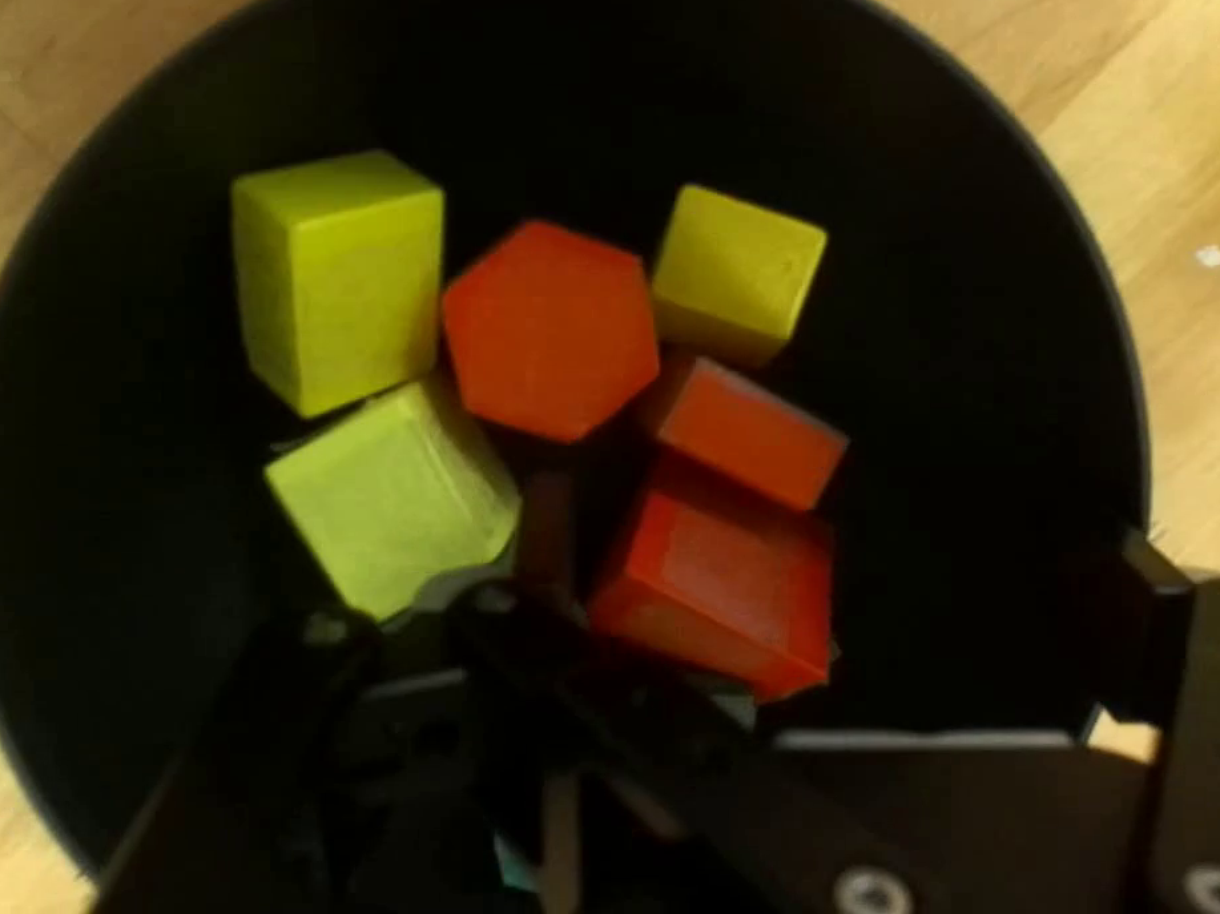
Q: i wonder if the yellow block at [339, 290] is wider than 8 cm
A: No.
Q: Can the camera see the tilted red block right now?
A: Yes.
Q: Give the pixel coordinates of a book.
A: Not in this picture.
